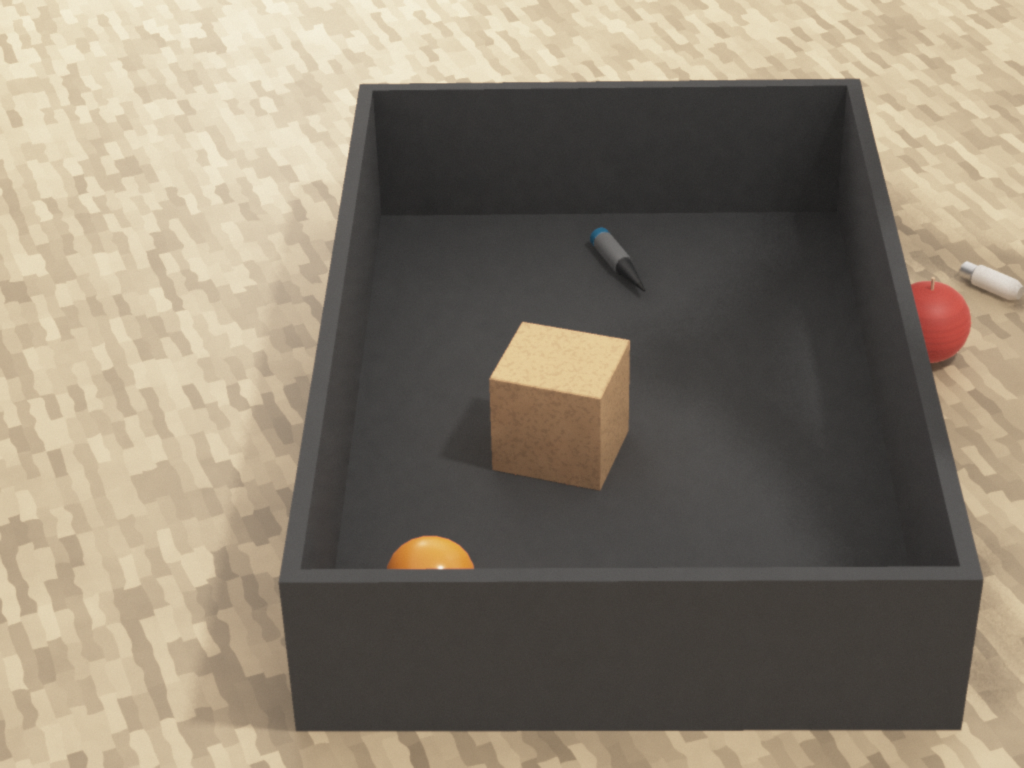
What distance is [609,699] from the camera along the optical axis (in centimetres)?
123.9

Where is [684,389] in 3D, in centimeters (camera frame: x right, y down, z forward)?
(12.6, 0.4, 152.7)

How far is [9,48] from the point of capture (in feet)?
6.562

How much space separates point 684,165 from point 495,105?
163mm

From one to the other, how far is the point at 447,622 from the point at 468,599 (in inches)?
0.86

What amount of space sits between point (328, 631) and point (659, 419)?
1.237 ft

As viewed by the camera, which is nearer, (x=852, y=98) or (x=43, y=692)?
(x=43, y=692)

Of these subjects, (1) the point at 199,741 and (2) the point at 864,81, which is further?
(2) the point at 864,81

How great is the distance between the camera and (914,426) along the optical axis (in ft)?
4.402

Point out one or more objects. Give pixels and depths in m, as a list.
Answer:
- plug [992,281]: 1.615 m
- box [560,405]: 1.401 m

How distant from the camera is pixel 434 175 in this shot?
5.606 ft

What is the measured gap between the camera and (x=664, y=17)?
2.023m

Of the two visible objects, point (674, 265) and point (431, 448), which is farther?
point (674, 265)

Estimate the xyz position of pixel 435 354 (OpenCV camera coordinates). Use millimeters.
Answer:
(-58, -22, 1570)

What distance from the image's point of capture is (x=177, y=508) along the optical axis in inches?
56.44

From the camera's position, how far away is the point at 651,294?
1.629m

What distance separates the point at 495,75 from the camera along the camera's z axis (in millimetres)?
1934

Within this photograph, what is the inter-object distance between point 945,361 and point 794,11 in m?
0.589
